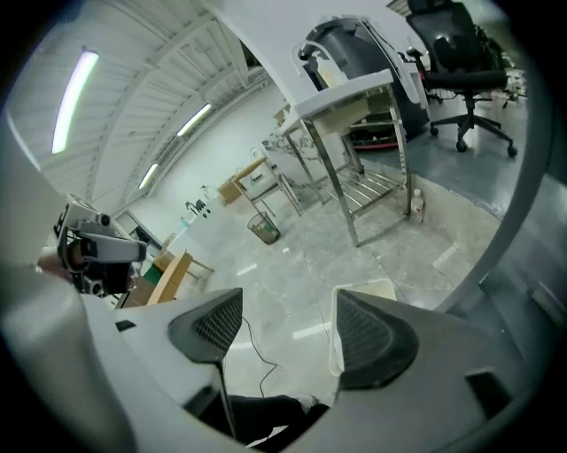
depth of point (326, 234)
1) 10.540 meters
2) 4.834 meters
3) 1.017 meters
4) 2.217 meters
3) 1.017 meters
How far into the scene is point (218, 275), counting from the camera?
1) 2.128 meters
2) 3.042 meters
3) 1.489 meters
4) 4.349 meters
3) 1.489 meters
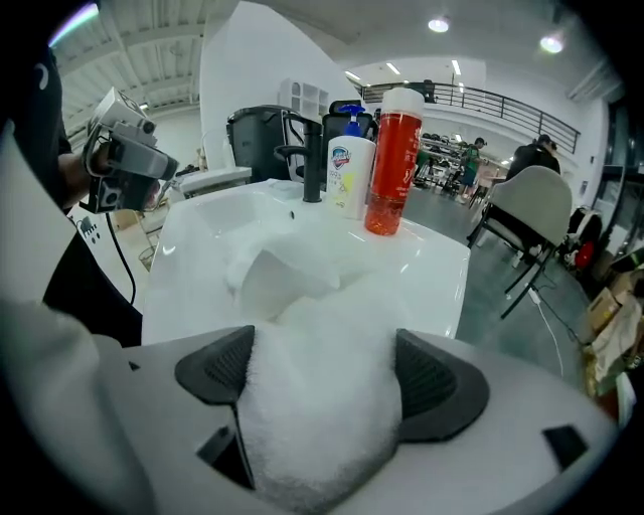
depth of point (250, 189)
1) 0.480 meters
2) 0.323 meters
1) 0.480 meters
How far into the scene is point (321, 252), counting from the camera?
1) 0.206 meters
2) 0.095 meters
1) 0.206 meters
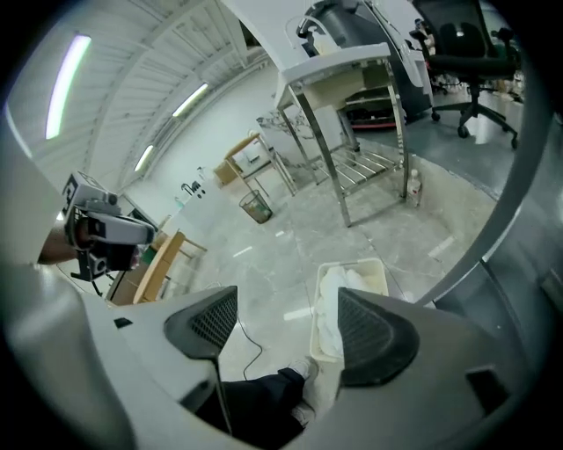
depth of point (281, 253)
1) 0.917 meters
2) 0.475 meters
1) 0.917 meters
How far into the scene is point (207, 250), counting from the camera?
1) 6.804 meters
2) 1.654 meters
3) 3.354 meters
2) 1.654 meters
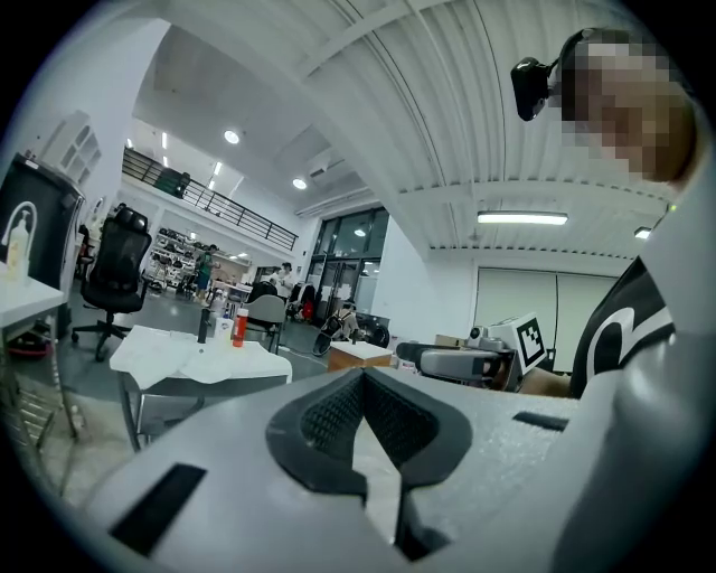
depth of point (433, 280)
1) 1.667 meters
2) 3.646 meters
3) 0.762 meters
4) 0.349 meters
2) 3.646 meters
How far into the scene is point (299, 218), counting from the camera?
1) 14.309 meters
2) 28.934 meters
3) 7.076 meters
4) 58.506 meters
3) 7.076 meters
